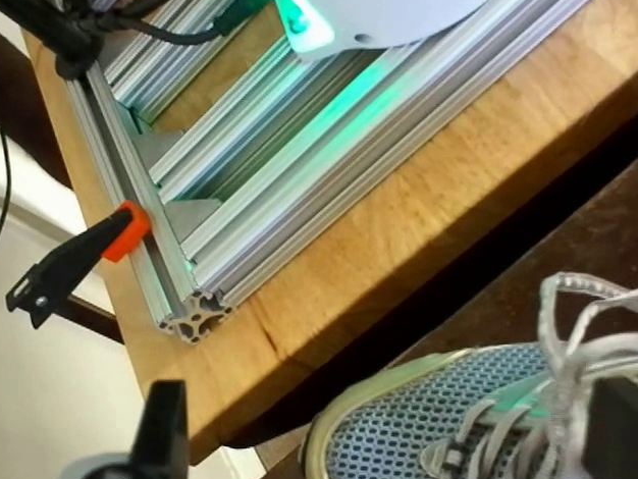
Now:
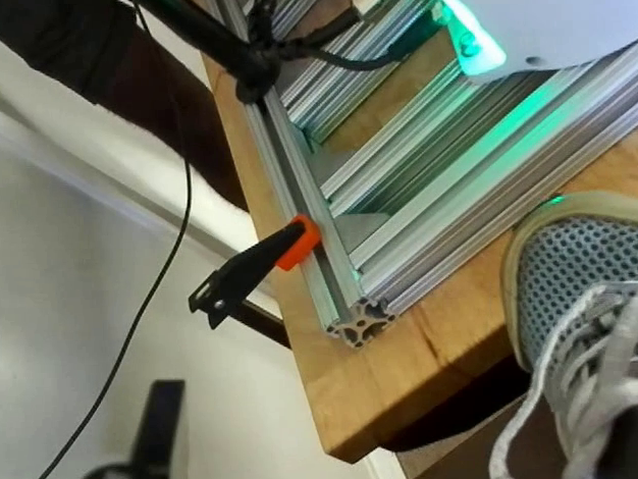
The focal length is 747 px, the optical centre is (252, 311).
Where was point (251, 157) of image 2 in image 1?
[75, 138]
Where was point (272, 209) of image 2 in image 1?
[99, 195]
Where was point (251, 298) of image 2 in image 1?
[77, 292]
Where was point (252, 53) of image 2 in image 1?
[68, 23]
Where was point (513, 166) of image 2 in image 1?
[345, 149]
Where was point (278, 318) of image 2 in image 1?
[109, 313]
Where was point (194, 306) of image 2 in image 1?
[12, 304]
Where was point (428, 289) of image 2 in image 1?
[264, 280]
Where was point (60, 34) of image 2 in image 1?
out of view
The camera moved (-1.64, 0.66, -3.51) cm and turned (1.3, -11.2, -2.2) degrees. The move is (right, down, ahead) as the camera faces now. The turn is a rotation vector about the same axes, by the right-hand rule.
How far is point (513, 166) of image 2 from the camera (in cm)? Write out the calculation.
In image 1: (345, 149)
Lens distortion: small
With the camera's turn undone = (345, 149) rotated by (-1.3, 11.2, 2.2) degrees = (504, 166)
Disparity in x = 504 - 513 = -9 px, too small to triangulate
Depth: about 42.2 cm
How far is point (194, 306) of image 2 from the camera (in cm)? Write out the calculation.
In image 1: (12, 304)
Lens distortion: small
With the camera's turn undone = (12, 304) rotated by (-1.3, 11.2, 2.2) degrees = (166, 315)
Disparity in x = 166 - 194 = -28 px
Pixels from centre = 166 - 252 = -86 px
Depth = (focal length * move right - pixels from centre * move ahead) / disparity = (747 * (-1.64) - (-86) * (-3.51)) / (-28) = (-1225.08 - 301.86) / (-28) = -1526.94 / (-28) = 54.5 cm
